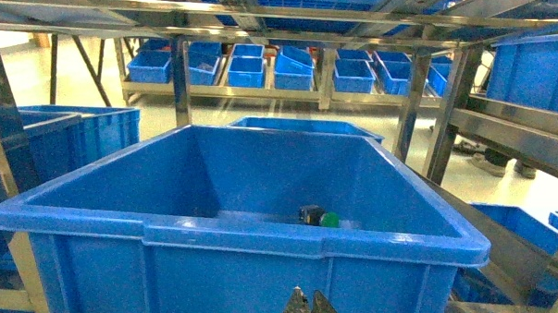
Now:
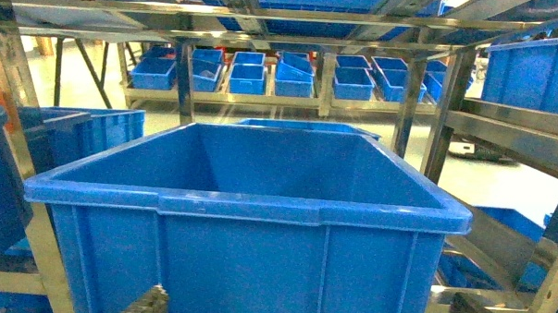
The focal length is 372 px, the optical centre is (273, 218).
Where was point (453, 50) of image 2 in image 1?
[460, 47]
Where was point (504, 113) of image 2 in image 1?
[510, 112]
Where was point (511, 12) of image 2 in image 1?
[522, 9]
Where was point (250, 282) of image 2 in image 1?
out of view
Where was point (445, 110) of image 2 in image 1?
[450, 108]
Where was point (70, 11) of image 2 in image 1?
[57, 8]
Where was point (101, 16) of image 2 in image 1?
[90, 13]
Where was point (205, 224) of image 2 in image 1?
[196, 256]
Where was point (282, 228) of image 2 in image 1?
[281, 260]
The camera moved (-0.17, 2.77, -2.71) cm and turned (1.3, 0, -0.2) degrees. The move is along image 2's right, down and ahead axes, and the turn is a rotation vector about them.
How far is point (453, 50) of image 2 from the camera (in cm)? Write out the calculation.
Match in image 1: (460, 47)
Lens distortion: small
Without the rotation = (460, 47) rotated by (-1.3, 0, 0.2) degrees = (459, 58)
Shift in y = 58 − 50 = 8 px, too small to triangulate
Depth ≈ 83.3 cm
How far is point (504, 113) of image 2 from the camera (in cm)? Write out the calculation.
Match in image 1: (510, 112)
Lens distortion: small
Without the rotation = (510, 112) rotated by (-1.3, 0, 0.2) degrees = (509, 122)
Shift in y = 122 − 113 = 9 px, too small to triangulate
Depth ≈ 83.4 cm
